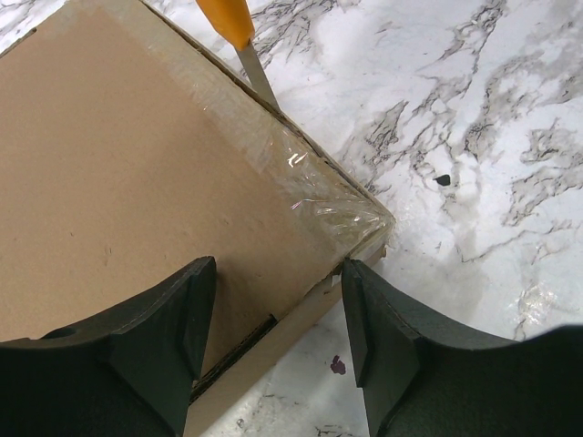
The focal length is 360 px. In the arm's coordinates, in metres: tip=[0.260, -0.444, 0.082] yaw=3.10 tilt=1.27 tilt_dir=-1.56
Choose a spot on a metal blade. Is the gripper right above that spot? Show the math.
Metal blade: pixel (257, 80)
Spot straight below the gripper: (278, 268)
Gap right in the picture ≈ -0.007 m
Gap up in the picture ≈ 0.086 m
Picture right, in the arm's axes = (cos(yaw), sin(yaw)) = (cos(3.10), sin(3.10)) = (-0.999, 0.042)
Picture up, in the arm's axes = (-sin(yaw), cos(yaw)) = (-0.042, -0.999)
Move = gap right · picture right + gap up · picture up = -0.007 · (-0.999, 0.042) + 0.086 · (-0.042, -0.999) = (0.003, -0.086) m
New position = tip + move = (0.260, -0.444) + (0.003, -0.086) = (0.263, -0.530) m
Distance to move = √(0.003² + (-0.086)²) = 0.086 m
Lined up (within 0.02 m)? 0.086 ≥ 0.02, so no
